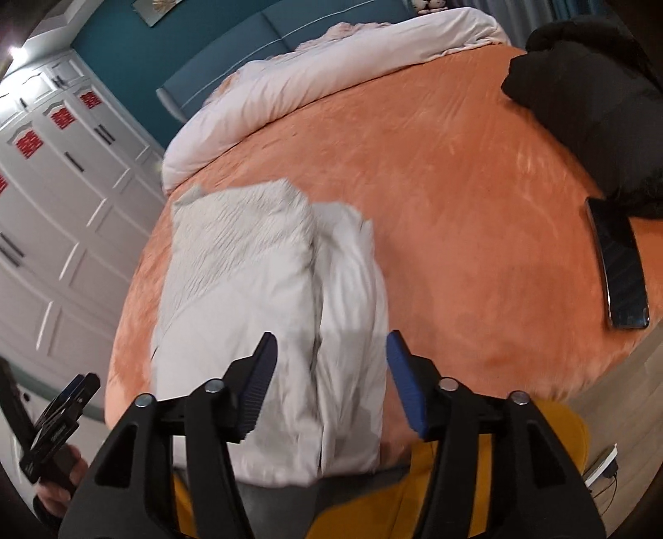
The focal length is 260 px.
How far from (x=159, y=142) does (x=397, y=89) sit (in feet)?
7.111

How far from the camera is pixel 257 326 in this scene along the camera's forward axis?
0.628ft

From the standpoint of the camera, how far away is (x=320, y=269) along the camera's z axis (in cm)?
21.6

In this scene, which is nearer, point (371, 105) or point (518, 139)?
point (518, 139)

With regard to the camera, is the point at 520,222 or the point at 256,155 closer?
the point at 520,222

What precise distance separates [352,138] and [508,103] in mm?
369

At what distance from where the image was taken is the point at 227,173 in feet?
2.561

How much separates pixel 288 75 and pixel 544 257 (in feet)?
3.156

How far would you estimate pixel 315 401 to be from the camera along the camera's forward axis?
16.5cm

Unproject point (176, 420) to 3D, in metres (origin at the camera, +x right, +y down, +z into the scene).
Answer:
(-0.049, 0.048, 0.060)

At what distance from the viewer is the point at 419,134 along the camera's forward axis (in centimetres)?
41.6

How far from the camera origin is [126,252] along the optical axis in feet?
4.100

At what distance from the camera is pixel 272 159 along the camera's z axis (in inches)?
25.60

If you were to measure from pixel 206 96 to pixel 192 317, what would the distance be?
1.863 m

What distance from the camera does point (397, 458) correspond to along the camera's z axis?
0.587 feet

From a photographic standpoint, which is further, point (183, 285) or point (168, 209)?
point (168, 209)

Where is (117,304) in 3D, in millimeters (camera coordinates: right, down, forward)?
(-1241, 202, 1093)

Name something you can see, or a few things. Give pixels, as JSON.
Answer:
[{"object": "black garment", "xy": [589, 108]}, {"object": "dark phone", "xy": [622, 265]}]
